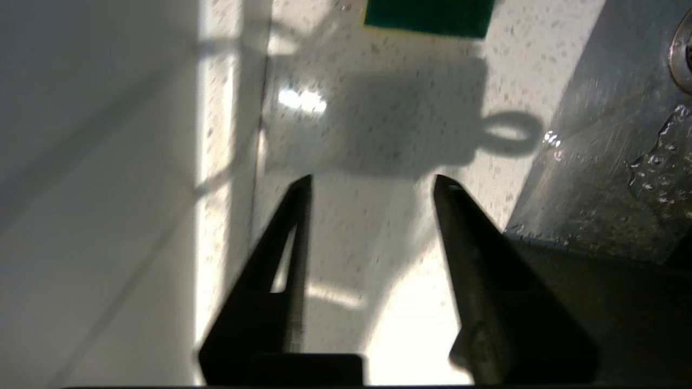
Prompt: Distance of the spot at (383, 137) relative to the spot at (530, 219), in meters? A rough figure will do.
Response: My estimate is 0.34 m.

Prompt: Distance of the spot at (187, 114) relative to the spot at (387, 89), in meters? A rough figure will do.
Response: My estimate is 0.10 m.

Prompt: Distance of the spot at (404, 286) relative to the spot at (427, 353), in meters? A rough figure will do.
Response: My estimate is 0.06 m.

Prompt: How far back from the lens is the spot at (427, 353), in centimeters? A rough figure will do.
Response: Somewhere near 26 cm.

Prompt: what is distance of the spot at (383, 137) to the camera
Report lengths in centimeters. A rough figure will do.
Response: About 19 cm from the camera.

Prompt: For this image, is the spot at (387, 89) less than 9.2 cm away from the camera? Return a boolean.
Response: False

